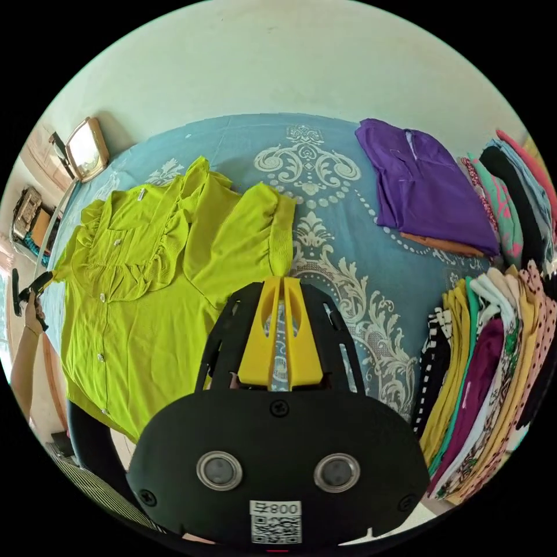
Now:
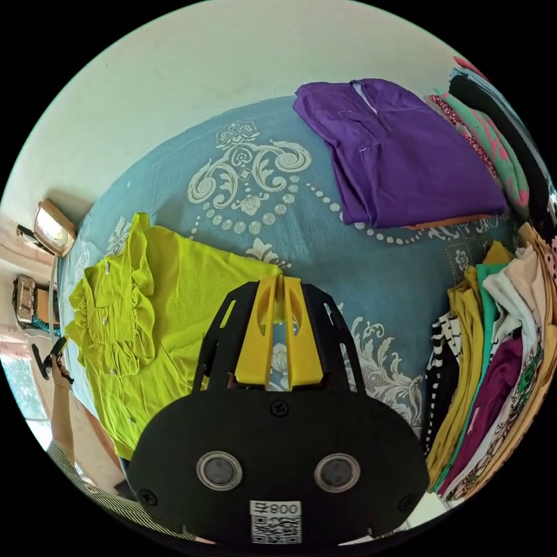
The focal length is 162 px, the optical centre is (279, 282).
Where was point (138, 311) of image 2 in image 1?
[168, 237]
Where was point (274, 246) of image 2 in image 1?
[324, 221]
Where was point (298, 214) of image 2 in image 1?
[345, 207]
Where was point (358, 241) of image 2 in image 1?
[384, 239]
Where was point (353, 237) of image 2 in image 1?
[381, 235]
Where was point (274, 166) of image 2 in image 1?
[333, 169]
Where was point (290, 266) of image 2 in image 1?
[333, 238]
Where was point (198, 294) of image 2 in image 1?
[250, 234]
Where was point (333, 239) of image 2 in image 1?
[367, 232]
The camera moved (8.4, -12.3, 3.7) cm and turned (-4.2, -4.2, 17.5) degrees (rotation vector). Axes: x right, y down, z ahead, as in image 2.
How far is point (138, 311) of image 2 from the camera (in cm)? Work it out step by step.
In image 1: (168, 237)
Lens distortion: too large to triangulate
Depth by eye ≈ 29.9 cm
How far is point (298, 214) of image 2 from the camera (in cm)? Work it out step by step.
In image 1: (345, 207)
Lens distortion: too large to triangulate
Depth by eye ≈ 28.6 cm
